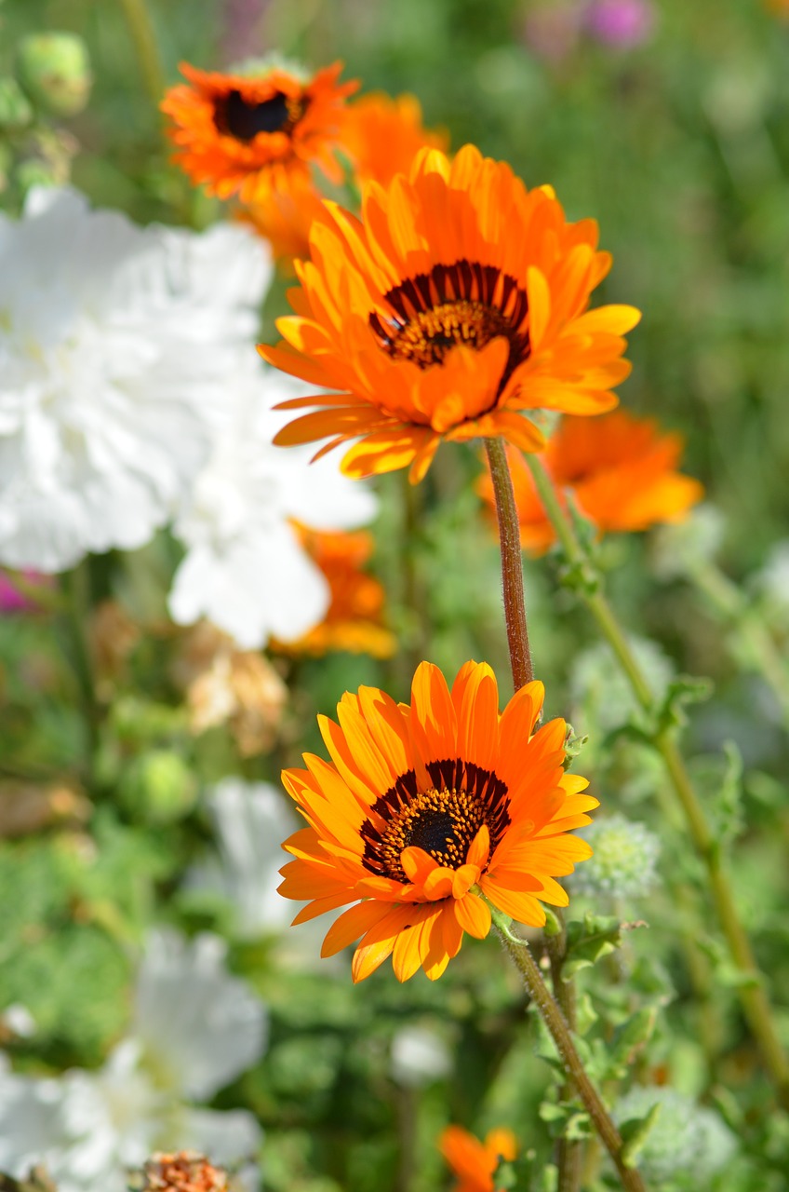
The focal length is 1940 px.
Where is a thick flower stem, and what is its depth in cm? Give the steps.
Location: (512, 562)
Opposite edges: (497, 439), (523, 684)
Size in the image = √((523 − 497)² + (684 − 439)²) = 246 px
Physical size ≈ 4.2 cm
Depth = focal length × physical size ÷ size in the image = 1940 × 4.2 ÷ 246 = 33.1 cm
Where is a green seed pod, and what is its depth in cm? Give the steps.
Location: (55, 73)
Opposite edges: (37, 33), (74, 115)
Size in the image = √((74 − 37)² + (115 − 33)²) = 90 px
Physical size ≈ 2.2 cm
Depth = focal length × physical size ÷ size in the image = 1940 × 2.2 ÷ 90 = 47.4 cm
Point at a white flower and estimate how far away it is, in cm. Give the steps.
Location: (258, 521)
Opposite edges: (246, 647), (274, 371)
Size in the image = √((274 − 246)² + (647 − 371)²) = 277 px
Physical size ≈ 7.0 cm
Depth = focal length × physical size ÷ size in the image = 1940 × 7.0 ÷ 277 = 49.0 cm
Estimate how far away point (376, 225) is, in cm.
34.1
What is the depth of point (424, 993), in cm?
51.0
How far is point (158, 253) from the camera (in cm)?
45.8
